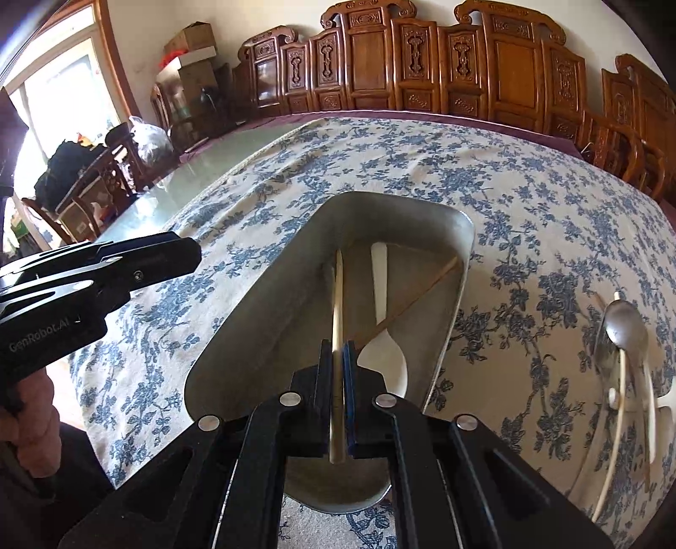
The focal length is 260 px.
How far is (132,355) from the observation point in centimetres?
20.7

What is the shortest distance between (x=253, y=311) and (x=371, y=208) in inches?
5.15

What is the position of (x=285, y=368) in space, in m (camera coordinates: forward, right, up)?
(0.178, -0.037, -0.059)

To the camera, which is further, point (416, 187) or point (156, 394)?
point (416, 187)

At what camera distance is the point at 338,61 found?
986 millimetres

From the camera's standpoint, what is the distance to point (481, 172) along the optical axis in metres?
0.31

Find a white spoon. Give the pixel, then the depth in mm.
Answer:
(382, 338), 173 mm

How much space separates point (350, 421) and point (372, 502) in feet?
0.15

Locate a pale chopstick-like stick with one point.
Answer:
[337,295]

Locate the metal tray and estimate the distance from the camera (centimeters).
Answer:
(262, 303), 17.1 centimeters

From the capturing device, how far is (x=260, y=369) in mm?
176

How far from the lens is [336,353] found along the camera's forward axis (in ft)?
0.38

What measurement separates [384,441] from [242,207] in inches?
13.69

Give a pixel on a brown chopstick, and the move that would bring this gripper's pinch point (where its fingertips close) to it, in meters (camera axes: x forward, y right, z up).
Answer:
(423, 291), offset (0.063, 0.065, 0.032)

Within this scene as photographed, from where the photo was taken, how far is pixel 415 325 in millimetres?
180

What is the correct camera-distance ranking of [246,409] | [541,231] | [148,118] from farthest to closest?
1. [148,118]
2. [541,231]
3. [246,409]

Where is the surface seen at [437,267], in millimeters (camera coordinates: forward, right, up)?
(206, 84, 14)

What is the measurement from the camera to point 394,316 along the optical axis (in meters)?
0.18

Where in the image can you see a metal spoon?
(625, 325)

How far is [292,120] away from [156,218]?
1029 mm

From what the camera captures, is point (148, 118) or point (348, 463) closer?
point (348, 463)

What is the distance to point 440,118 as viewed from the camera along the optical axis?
2.751ft
